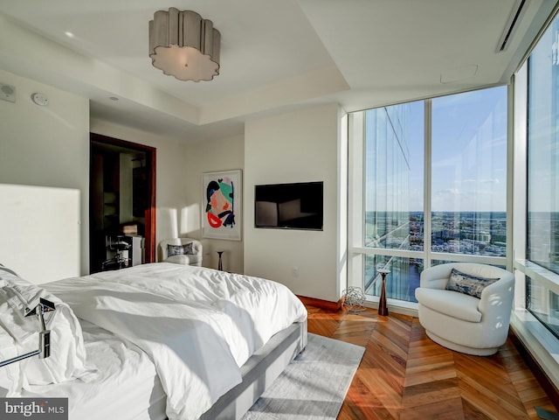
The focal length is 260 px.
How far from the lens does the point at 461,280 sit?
105 inches

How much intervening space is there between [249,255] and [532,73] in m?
3.83

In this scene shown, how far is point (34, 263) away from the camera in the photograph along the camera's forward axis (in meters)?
2.67

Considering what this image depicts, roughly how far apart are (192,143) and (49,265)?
10.3 ft

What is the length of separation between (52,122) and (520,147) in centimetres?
498

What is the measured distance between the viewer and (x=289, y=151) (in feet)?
11.9

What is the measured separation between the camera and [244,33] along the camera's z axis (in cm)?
243

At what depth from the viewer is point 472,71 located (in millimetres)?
2494

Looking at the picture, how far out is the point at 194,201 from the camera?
5113 mm

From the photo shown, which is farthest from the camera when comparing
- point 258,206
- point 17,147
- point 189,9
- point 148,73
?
point 258,206

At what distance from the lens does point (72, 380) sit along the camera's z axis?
997 mm

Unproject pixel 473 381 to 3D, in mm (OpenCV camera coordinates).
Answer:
(1467, 1289, 1955)

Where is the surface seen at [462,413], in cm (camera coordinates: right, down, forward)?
(117, 130, 166)

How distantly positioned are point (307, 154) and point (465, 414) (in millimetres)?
2860

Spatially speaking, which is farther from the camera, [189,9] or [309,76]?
[309,76]

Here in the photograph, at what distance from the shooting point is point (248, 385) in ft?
5.19

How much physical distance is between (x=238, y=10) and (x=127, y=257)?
4.84 meters

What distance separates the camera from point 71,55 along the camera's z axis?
2646mm

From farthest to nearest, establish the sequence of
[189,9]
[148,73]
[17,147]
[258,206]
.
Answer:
[258,206] → [148,73] → [17,147] → [189,9]

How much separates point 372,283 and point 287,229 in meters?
1.40

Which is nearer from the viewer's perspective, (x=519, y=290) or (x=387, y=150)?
(x=519, y=290)

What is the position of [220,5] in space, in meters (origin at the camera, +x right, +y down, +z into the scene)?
(-0.48, -1.65, 2.10)

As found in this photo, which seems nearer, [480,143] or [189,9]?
[189,9]
